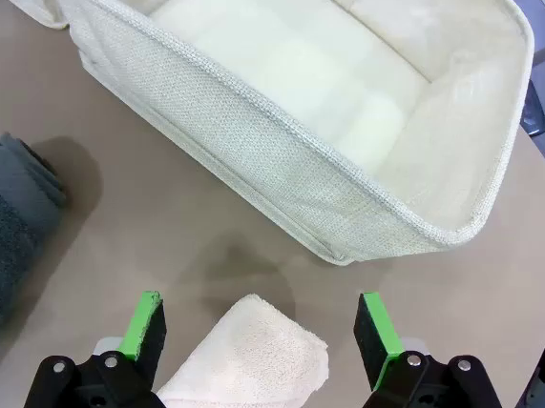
(1) Check which of point <253, 116> and point <4, 77> is farther from the camera. Format: JSON
Solution: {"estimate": "point <4, 77>"}
(2) How far does point <253, 224> lie from the point of view of this shot? (in inches) Format: JSON
Solution: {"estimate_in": 9.8}
(3) Point <148, 39>: less than 8.6 inches from camera? Format: JSON
Solution: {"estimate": true}
